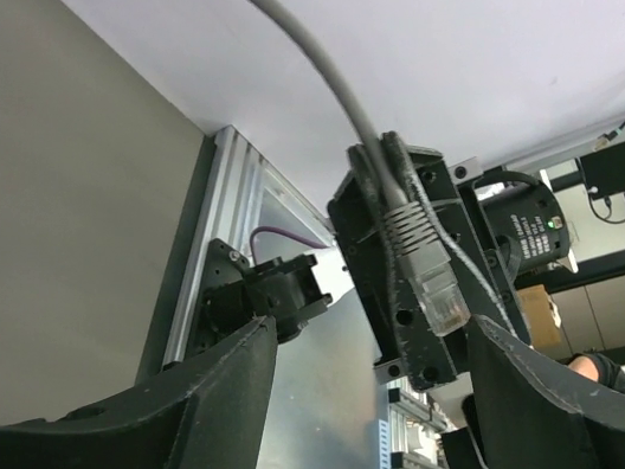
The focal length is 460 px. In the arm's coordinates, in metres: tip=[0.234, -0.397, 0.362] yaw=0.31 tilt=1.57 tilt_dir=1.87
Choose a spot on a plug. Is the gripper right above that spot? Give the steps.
Plug: pixel (438, 287)
Where the gripper would land: (369, 325)
Error right in the picture ~ 0.002 m
Error up in the picture ~ 0.007 m
Picture right, in the arm's axes = (cos(yaw), sin(yaw)) = (cos(0.31), sin(0.31)) = (0.952, 0.305)
Picture up, in the arm's axes = (-sin(yaw), cos(yaw)) = (-0.305, 0.952)
Move = error right * picture right + error up * picture up = 0.002 * (0.952, 0.305) + 0.007 * (-0.305, 0.952) = (0.000, 0.007) m
Target = tip + move = (0.234, -0.397) + (0.000, 0.007) = (0.234, -0.390) m
Distance to move = sqrt(0.000**2 + 0.007**2) = 0.007 m
Lined up (within 0.02 m)? 0.007 < 0.02, so yes
